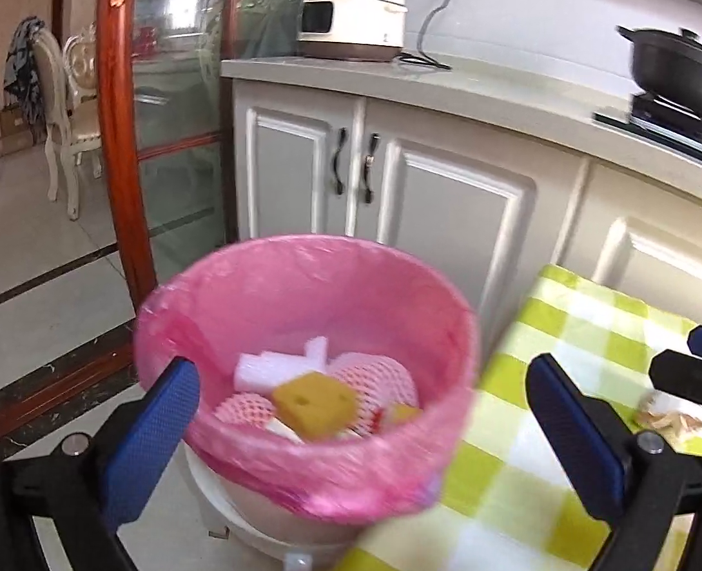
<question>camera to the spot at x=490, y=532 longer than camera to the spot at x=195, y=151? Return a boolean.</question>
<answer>False</answer>
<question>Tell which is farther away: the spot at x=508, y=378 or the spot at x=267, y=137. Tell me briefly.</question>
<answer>The spot at x=267, y=137 is further.</answer>
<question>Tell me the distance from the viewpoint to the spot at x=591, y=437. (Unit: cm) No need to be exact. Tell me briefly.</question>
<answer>The depth is 7 centimeters.</answer>
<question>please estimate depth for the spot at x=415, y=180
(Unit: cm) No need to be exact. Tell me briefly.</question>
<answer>63 centimeters.</answer>
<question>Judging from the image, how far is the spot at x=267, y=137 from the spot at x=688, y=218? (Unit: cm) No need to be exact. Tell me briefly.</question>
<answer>Roughly 79 centimeters.</answer>
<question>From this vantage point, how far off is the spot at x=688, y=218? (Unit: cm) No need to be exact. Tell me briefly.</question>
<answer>It's about 37 centimeters away.</answer>
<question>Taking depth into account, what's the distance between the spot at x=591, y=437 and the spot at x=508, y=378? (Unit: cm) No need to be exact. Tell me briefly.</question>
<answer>approx 27 centimeters</answer>
